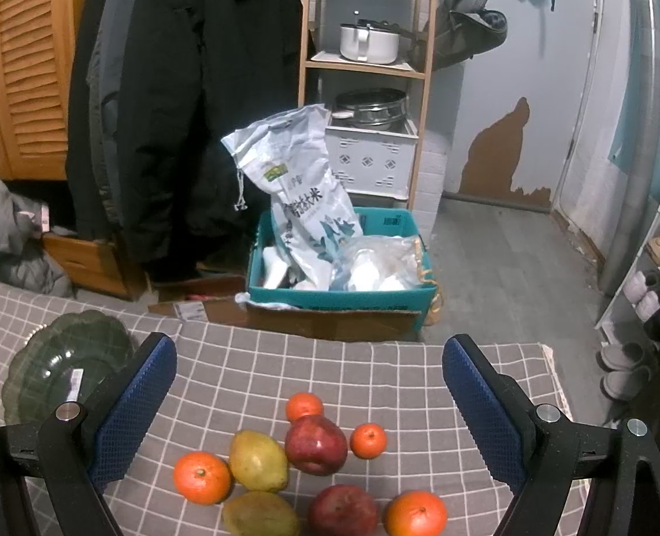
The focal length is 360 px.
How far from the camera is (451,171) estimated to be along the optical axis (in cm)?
163.2

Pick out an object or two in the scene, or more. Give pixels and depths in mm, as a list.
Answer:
- fruits [316,445]: 343 mm

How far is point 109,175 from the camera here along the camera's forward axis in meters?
0.62

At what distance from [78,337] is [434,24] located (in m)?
0.91

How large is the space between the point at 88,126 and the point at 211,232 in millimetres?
375

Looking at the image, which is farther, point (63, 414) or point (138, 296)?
point (138, 296)

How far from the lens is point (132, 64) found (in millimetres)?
500

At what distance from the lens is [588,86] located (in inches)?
48.63

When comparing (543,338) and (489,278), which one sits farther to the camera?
(489,278)

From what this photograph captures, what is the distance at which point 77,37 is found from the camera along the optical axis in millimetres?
508

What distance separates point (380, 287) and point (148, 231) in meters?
0.48

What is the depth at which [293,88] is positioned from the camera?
0.78 m

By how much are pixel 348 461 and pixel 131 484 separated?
26.0cm

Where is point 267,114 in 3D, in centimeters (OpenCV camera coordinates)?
(-12.9, -32.2, 69.1)

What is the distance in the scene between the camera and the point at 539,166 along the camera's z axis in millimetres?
1551

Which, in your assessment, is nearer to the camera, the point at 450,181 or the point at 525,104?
the point at 525,104

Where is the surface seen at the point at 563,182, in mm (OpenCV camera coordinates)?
(1251, -426, 1569)

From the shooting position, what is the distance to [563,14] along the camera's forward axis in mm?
1051
